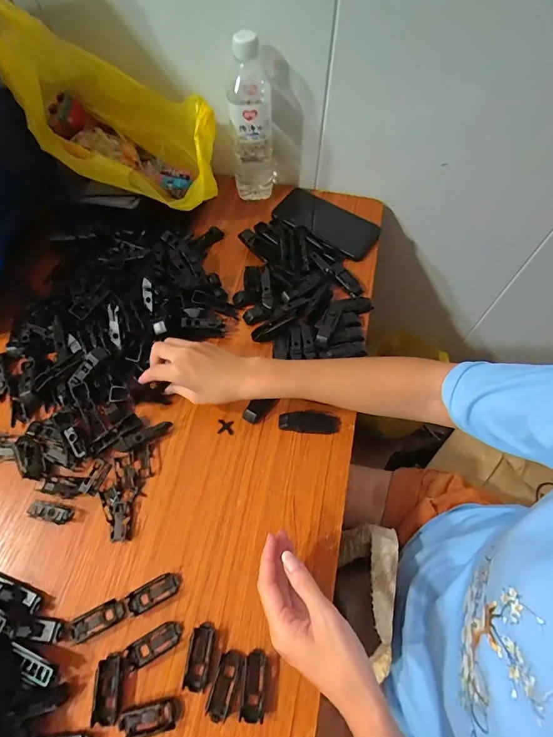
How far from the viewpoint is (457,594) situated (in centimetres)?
36.5

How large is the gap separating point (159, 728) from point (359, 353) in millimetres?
421

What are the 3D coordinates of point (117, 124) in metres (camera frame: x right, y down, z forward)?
(-0.250, -0.382, 0.588)

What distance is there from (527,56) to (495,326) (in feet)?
2.13

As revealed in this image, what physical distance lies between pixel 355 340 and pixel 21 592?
0.45 metres

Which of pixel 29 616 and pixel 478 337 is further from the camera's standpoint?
pixel 478 337

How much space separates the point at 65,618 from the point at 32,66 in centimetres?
59.1

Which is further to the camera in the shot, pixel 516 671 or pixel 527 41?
pixel 516 671

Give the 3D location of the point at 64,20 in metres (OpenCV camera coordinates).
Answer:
(-0.302, -0.494, 0.532)

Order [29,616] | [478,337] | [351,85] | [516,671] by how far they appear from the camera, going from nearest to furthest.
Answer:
[516,671] < [29,616] < [351,85] < [478,337]

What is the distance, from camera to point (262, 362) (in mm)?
403

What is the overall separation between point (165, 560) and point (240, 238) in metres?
0.45

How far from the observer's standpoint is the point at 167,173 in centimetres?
60.5

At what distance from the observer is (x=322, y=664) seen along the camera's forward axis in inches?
10.79

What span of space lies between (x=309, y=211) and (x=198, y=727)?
0.68 meters

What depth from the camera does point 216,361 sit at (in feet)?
1.33

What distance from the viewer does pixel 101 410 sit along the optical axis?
448 mm

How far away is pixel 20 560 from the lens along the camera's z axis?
38.7 cm

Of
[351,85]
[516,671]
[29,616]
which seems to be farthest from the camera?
[351,85]

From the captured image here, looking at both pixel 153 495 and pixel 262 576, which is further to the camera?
pixel 153 495

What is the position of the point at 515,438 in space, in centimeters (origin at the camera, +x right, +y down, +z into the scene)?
(19.3, 5.6, 30.3)

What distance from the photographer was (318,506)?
1.347ft

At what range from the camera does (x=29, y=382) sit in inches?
17.85
